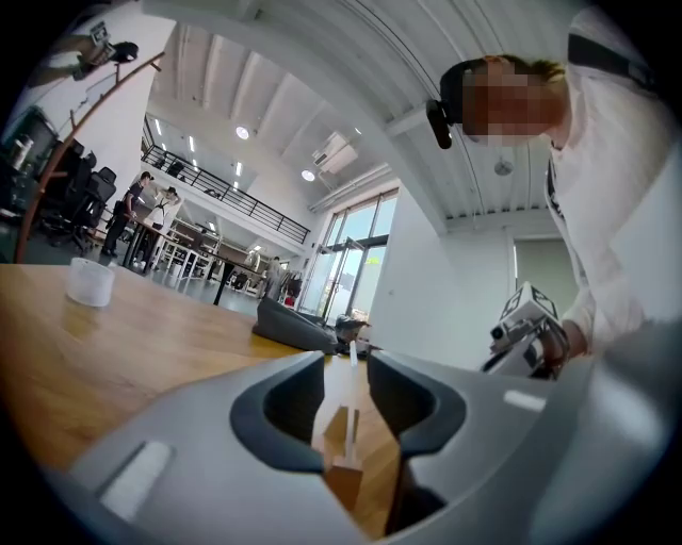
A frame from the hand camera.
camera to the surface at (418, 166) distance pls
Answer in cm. 170.3 cm from the camera.
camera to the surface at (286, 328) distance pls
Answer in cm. 50.9 cm from the camera.
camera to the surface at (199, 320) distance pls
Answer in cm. 38.4 cm from the camera.
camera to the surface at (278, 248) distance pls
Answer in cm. 628.3 cm from the camera.
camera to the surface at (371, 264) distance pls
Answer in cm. 401.3 cm from the camera.
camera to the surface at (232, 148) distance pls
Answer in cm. 431.9 cm from the camera.
